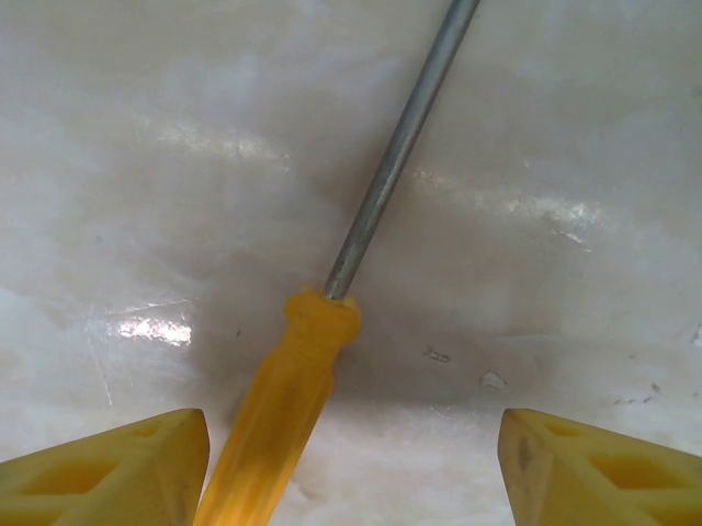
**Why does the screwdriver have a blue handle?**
It's not blue; it's yellow-orange.

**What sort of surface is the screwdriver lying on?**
A shiny, pale, marbled surface

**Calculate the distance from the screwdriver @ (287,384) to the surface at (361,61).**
The direct distance between the screwdriver @ (287,384) and the surface at (361,61) works out to 7.4 cm.

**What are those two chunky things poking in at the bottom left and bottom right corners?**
The gripper's fingers

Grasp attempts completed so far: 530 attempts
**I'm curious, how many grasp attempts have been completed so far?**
So far, 530 grasp attempts have been completed.

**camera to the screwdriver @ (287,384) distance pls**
The screwdriver @ (287,384) is at a depth of 9.8 cm.

